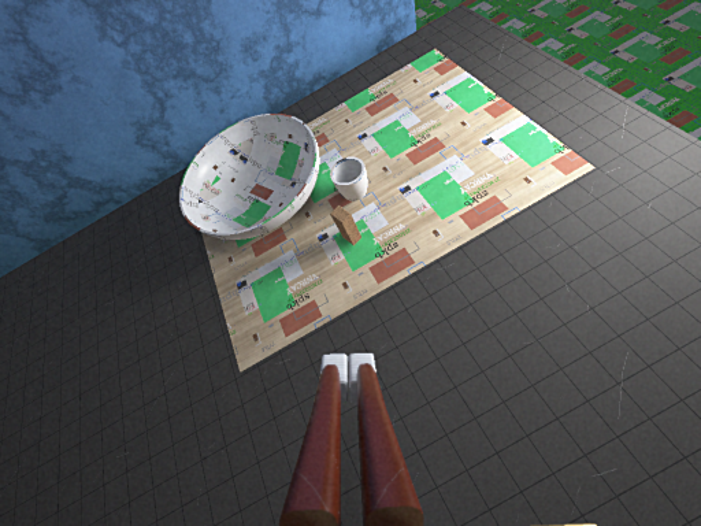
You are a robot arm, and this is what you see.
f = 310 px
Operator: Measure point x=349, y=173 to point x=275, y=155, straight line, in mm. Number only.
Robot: 166
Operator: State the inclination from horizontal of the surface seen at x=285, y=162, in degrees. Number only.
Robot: 28
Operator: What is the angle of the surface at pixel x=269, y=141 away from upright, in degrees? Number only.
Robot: 47
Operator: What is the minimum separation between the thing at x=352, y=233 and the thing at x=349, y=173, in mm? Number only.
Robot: 46
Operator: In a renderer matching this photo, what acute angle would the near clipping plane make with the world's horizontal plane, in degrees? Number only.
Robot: 30
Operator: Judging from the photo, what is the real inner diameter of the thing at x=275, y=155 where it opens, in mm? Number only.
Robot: 239
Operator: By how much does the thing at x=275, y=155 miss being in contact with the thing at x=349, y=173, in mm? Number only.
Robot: 20
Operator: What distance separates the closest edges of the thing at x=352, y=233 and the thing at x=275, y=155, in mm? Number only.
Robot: 58
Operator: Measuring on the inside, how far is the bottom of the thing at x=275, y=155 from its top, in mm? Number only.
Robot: 71
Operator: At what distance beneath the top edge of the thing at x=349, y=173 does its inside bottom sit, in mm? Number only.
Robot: 47
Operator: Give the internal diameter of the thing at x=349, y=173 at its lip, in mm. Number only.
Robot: 47
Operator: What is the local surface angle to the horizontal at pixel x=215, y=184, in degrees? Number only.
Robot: 40
